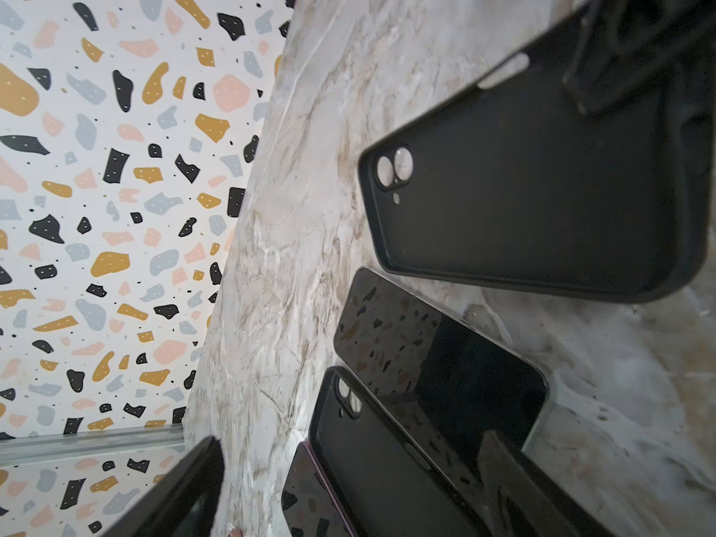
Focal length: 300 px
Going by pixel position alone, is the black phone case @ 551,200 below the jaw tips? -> no
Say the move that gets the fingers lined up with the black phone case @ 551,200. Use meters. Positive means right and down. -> +0.071, -0.065
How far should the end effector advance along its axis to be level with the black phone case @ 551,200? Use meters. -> 0.043
